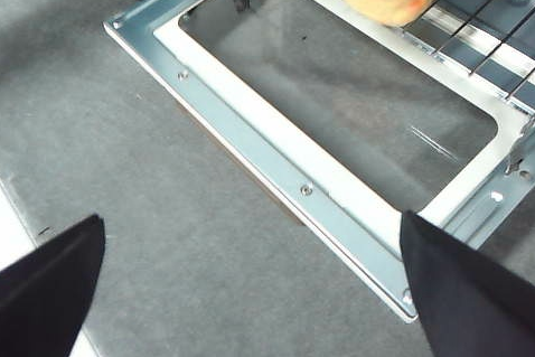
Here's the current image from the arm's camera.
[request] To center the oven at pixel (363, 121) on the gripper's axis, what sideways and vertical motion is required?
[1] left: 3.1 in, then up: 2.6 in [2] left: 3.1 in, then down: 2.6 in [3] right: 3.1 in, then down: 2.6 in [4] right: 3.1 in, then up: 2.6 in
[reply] 3
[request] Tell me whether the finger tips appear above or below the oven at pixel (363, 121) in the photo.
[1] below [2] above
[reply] 1
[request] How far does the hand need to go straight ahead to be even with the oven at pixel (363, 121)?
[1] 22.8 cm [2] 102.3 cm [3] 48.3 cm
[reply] 1
